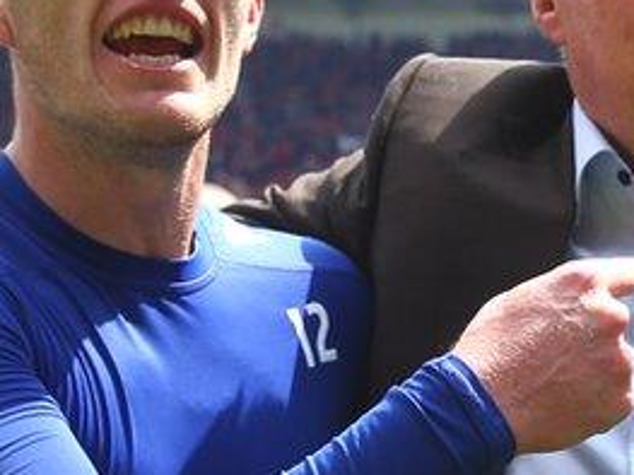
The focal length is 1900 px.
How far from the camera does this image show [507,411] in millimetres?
1886

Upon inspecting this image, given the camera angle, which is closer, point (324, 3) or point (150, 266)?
point (150, 266)

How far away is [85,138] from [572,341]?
2.39ft

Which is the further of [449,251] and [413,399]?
[449,251]

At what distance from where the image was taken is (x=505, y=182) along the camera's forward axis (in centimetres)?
266

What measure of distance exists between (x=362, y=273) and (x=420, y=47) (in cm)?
3515

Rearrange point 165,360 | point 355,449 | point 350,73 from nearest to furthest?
point 355,449, point 165,360, point 350,73

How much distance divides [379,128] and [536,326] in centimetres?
97

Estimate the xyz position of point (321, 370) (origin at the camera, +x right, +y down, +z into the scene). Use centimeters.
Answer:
(1, 17, 252)

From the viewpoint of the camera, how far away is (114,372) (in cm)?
223

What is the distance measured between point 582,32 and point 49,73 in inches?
29.4

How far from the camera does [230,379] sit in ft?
7.76

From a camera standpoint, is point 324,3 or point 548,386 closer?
point 548,386

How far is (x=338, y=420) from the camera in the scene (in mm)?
2506

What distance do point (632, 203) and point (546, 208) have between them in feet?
0.39

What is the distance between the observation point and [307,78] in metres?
38.2

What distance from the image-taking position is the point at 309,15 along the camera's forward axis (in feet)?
128

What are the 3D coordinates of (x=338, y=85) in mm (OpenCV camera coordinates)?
(430, -3020, 37812)

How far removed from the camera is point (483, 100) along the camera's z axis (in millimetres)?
2808

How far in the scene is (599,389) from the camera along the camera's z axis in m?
1.93

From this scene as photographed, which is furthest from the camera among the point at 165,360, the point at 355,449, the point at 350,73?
the point at 350,73

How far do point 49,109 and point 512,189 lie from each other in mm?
674

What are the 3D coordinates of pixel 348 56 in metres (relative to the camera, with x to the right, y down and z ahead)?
(0.63, -3.67, 38.53)
